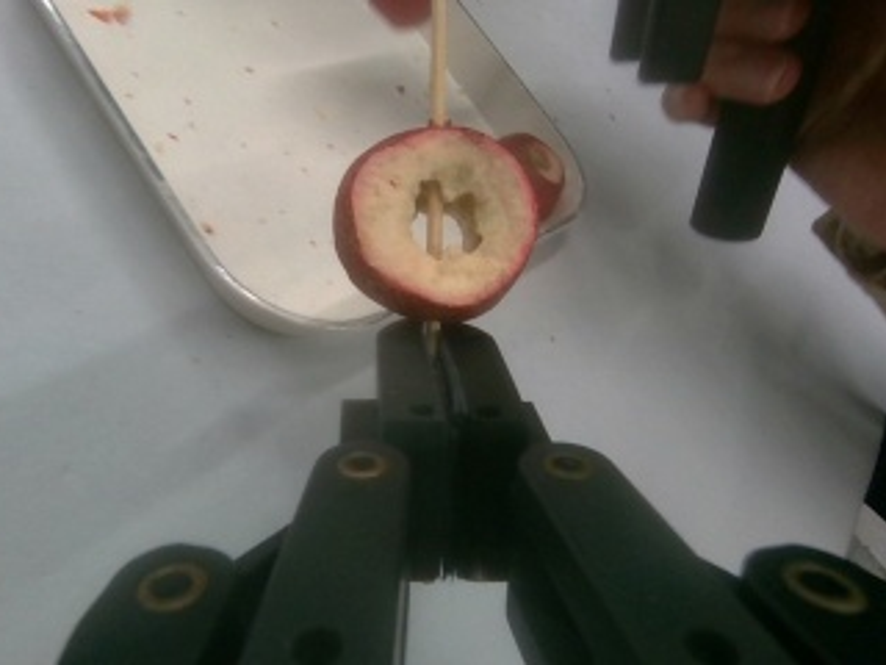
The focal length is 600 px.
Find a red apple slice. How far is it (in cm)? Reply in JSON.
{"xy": [433, 289], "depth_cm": 8.5}
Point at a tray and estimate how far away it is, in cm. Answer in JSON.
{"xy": [250, 90], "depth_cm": 17.5}
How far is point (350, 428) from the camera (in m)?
0.09
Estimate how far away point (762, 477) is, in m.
0.22
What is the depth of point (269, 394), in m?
0.14
